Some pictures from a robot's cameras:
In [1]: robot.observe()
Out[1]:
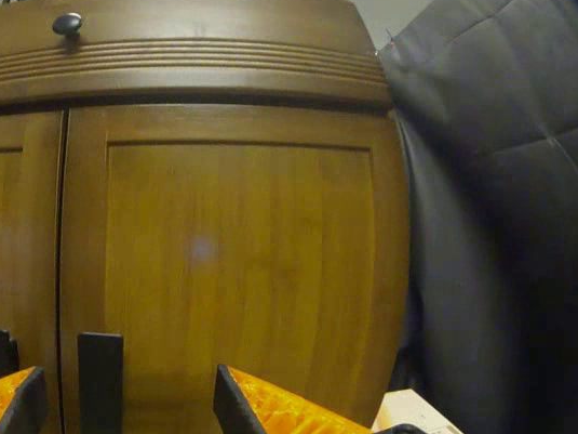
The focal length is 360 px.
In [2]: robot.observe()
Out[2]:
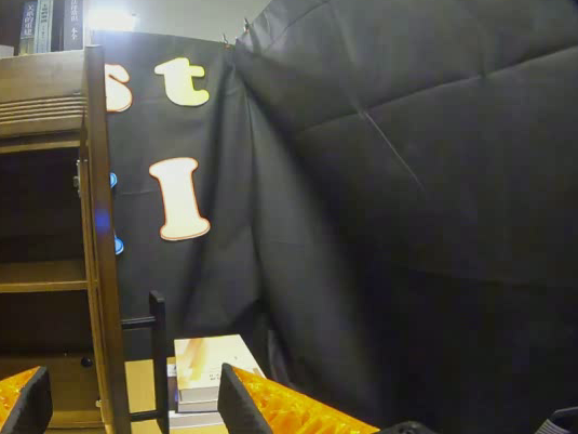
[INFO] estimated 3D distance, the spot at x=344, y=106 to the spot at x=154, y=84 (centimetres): 81.4
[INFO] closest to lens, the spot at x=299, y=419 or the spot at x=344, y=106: spot at x=299, y=419
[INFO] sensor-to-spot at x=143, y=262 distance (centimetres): 109.1
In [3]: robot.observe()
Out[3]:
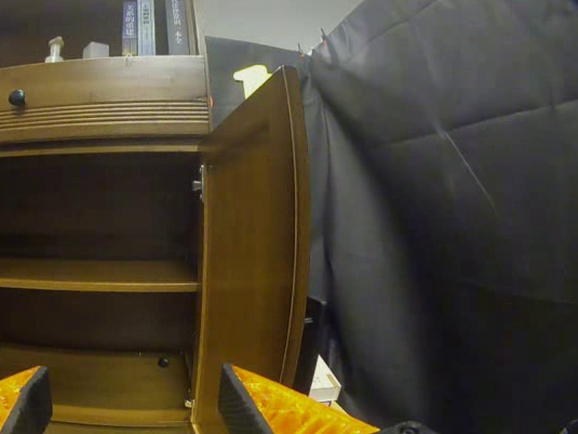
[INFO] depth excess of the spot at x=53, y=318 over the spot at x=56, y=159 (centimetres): 23.4
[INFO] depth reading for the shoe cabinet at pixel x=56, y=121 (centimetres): 38.5
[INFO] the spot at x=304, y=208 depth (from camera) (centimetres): 22.6
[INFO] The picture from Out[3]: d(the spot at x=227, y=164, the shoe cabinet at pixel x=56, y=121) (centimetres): 26.4
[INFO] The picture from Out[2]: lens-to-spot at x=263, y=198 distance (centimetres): 121.4
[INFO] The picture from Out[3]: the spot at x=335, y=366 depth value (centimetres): 117.1
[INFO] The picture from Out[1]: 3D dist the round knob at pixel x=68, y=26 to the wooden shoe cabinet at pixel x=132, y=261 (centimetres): 23.0
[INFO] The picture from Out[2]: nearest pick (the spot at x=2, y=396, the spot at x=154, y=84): spot at x=2, y=396
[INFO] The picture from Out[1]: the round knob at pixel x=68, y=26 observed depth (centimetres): 20.5
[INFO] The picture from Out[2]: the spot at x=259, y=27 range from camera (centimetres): 114.7
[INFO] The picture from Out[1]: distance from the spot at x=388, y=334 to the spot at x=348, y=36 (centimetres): 30.3
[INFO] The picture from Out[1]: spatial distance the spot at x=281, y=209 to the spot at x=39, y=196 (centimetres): 18.1
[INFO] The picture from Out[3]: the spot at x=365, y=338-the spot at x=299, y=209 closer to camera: spot at x=299, y=209
